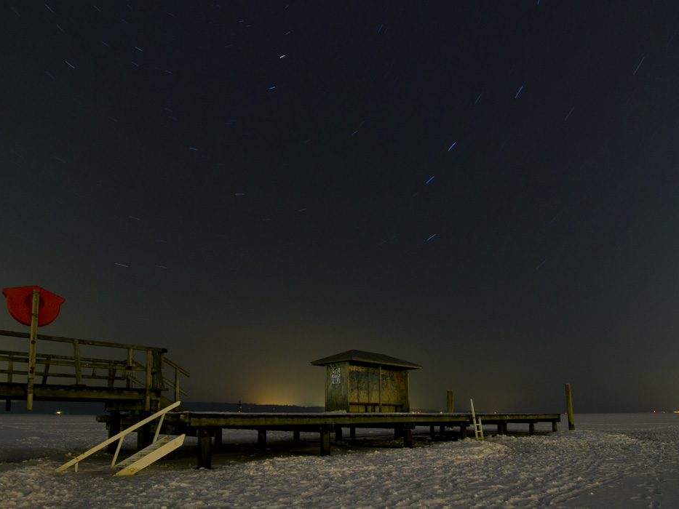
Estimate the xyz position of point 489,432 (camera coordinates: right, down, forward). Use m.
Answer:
(8.65, 10.30, 28.54)

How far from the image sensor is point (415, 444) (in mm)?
20328

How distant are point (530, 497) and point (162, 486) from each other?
24.4ft

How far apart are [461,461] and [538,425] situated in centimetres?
3772

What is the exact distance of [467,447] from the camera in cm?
1752

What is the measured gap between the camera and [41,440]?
2791 cm

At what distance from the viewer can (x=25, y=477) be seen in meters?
10.6

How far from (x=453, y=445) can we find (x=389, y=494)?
31.7 feet

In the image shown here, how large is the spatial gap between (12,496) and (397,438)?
59.4 feet

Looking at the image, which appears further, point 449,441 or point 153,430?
point 449,441

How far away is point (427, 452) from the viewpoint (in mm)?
16657

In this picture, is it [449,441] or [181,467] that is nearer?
[181,467]

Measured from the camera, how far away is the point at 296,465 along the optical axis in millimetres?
13094

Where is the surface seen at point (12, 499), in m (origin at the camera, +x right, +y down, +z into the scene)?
(-5.86, 4.39, 8.83)

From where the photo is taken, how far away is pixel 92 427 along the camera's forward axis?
45.6m

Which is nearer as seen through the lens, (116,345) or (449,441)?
(116,345)

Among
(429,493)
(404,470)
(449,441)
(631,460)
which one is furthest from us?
(449,441)

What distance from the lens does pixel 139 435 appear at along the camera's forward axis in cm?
1557

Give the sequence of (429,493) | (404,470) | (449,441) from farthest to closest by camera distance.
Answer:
(449,441) → (404,470) → (429,493)

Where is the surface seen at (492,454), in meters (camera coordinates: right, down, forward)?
(5.03, 6.61, 16.27)

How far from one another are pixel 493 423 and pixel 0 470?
2009 cm

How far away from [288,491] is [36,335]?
301 inches

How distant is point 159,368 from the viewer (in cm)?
1504
